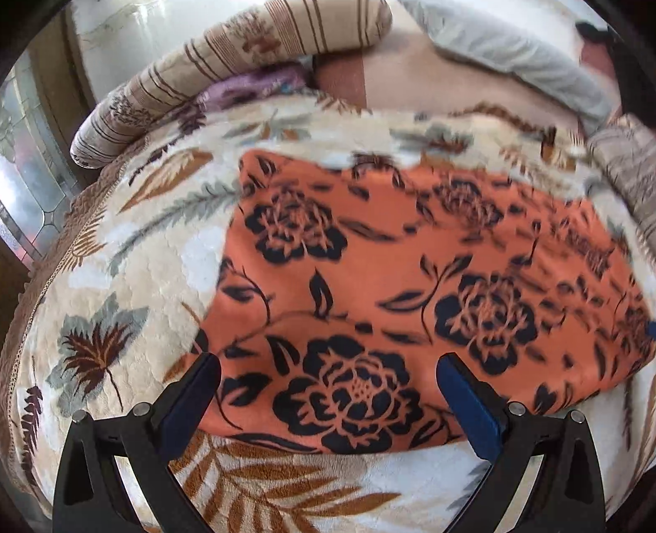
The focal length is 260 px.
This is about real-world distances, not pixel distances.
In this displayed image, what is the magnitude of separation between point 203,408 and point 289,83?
53.2cm

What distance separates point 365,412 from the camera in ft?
0.36

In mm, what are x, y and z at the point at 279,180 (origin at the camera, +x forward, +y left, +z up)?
(214, 42, 76)

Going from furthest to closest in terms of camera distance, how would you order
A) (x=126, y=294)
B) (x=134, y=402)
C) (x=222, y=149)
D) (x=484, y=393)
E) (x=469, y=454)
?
(x=222, y=149) → (x=126, y=294) → (x=134, y=402) → (x=469, y=454) → (x=484, y=393)

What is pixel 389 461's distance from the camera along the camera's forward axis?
11.1 cm

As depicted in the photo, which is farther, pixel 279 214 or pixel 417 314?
pixel 279 214

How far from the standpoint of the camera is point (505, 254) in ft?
0.56

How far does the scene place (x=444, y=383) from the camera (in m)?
0.10

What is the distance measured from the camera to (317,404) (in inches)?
4.43

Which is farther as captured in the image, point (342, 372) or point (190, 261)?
point (190, 261)

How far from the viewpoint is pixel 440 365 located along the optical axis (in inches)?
4.04

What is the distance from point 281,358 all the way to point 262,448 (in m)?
0.06

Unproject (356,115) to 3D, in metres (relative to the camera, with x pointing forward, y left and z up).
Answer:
(0.406, -0.051, 0.277)

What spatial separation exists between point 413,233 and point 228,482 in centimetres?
21.7

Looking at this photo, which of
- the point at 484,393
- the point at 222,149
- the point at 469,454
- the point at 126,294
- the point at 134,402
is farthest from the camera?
the point at 222,149

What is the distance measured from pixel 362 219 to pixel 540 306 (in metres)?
0.15

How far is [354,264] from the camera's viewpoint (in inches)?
6.83

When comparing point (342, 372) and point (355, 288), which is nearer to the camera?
point (342, 372)

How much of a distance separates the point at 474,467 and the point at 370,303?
128mm

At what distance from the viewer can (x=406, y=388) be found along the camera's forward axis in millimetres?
118

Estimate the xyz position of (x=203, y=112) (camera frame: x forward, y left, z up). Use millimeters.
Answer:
(407, 250, 318)

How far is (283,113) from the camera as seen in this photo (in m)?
0.41

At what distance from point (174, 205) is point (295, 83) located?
0.35m
